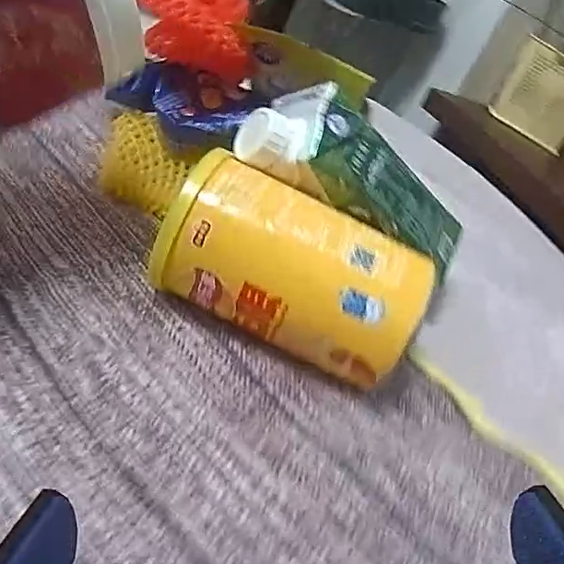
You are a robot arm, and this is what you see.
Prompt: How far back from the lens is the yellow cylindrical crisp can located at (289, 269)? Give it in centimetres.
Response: ~21.8 cm

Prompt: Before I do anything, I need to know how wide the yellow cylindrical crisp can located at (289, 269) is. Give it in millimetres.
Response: ~60 mm

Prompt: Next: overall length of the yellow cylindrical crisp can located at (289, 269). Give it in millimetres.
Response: ~107 mm

